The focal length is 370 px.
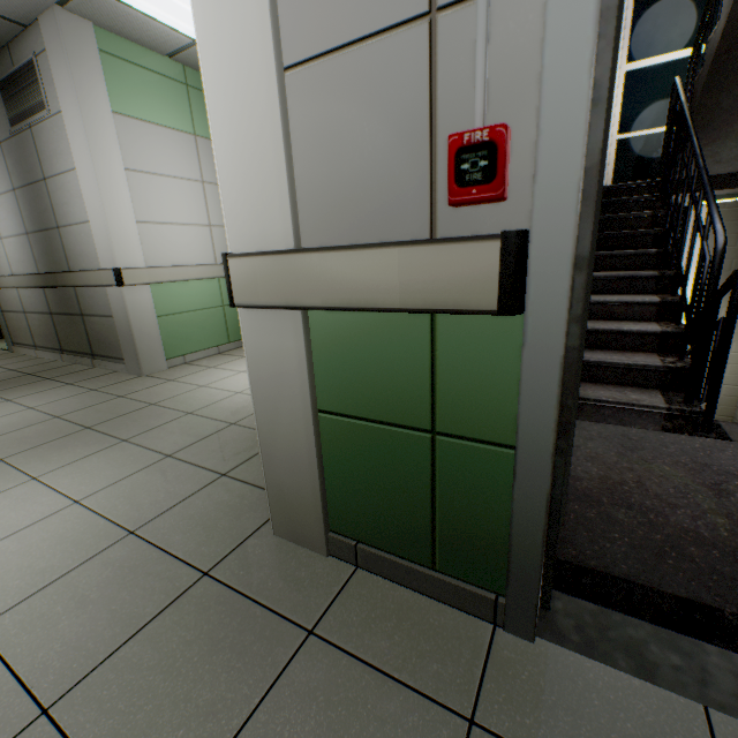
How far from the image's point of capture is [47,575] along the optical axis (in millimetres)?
1427

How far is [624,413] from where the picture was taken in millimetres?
2328

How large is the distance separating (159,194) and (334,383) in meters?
4.08

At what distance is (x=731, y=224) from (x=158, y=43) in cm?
731

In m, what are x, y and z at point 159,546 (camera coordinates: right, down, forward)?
(-0.88, 0.74, 1.55)

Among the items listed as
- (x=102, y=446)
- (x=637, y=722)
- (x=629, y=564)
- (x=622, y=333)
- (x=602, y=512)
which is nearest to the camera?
(x=637, y=722)

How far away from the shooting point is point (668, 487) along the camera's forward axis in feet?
5.71

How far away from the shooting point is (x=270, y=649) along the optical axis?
1108mm

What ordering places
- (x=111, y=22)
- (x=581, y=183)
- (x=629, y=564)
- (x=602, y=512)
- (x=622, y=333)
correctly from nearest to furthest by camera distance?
1. (x=581, y=183)
2. (x=629, y=564)
3. (x=602, y=512)
4. (x=622, y=333)
5. (x=111, y=22)

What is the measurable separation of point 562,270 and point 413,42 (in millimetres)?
614

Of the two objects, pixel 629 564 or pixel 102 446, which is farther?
pixel 102 446

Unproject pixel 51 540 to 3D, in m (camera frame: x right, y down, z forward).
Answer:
(-1.39, 0.75, 1.62)

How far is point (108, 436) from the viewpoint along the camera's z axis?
2.61m

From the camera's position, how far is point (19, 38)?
11.5 ft

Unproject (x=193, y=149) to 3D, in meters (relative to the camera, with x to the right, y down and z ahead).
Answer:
(-2.06, -2.58, 4.33)

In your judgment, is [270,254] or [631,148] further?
[631,148]

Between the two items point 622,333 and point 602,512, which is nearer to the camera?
point 602,512

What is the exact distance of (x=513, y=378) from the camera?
93 cm

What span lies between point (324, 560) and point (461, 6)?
168 centimetres

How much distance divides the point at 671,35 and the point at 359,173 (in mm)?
6949

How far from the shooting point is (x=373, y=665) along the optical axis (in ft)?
3.44

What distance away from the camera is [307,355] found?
1.21 metres

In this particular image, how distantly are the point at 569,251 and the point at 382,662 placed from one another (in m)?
1.19
